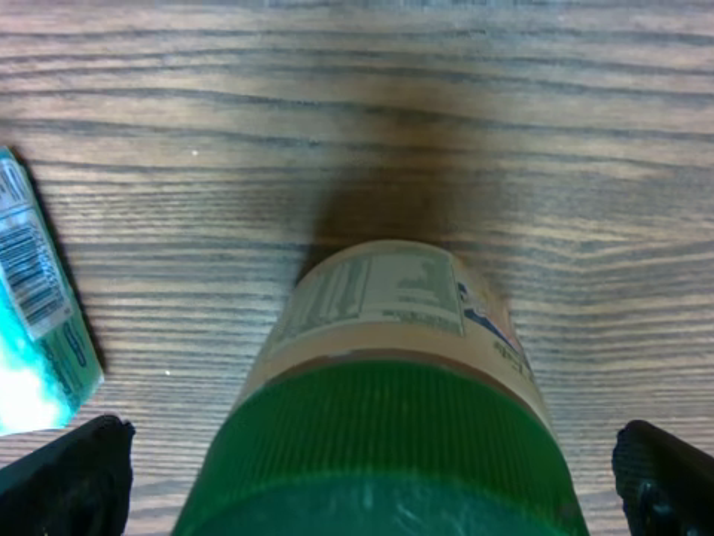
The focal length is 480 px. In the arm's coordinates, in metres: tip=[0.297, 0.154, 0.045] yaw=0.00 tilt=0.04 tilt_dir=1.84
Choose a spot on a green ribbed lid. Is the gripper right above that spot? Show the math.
Green ribbed lid: at (375, 447)
Where the gripper would land: (387, 316)
Gap right in the picture ≈ 0.000 m
Gap up in the picture ≈ 0.024 m (measured in the arm's xy plane; from this camera angle, the point appears below the landing spot)
Picture right, in the arm's axes = (cos(yaw), sin(yaw)) = (cos(0.00), sin(0.00)) = (1.000, 0.000)
Picture up, in the arm's axes = (-sin(yaw), cos(yaw)) = (0.000, 1.000)
Move = gap right × picture right + gap up × picture up = 0.000 × (1.000, 0.000) + 0.024 × (0.000, 1.000) = (0.000, 0.024) m
New position = tip + move = (0.297, 0.154) + (0.000, 0.024) = (0.297, 0.178) m
Length of the move = √(0.000² + 0.024²) = 0.024 m
Lined up (within 0.02 m)? 0.024 ≥ 0.02, so no
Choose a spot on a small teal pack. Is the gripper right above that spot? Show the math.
Small teal pack: at (8, 372)
Where the gripper would land: (387, 316)
Gap right in the picture ≈ -0.099 m
Gap up in the picture ≈ -0.005 m
Picture right, in the arm's axes = (cos(yaw), sin(yaw)) = (cos(0.00), sin(0.00)) = (1.000, 0.000)
Picture up, in the arm's axes = (-sin(yaw), cos(yaw)) = (0.000, 1.000)
Move = gap right × picture right + gap up × picture up = -0.099 × (1.000, 0.000) + (-0.005) × (0.000, 1.000) = (-0.099, -0.005) m
New position = tip + move = (0.297, 0.154) + (-0.099, -0.005) = (0.198, 0.149) m
Length of the move = √((-0.099)² + (-0.005)²) = 0.099 m
Lined up (within 0.02 m)? 0.099 ≥ 0.02, so no
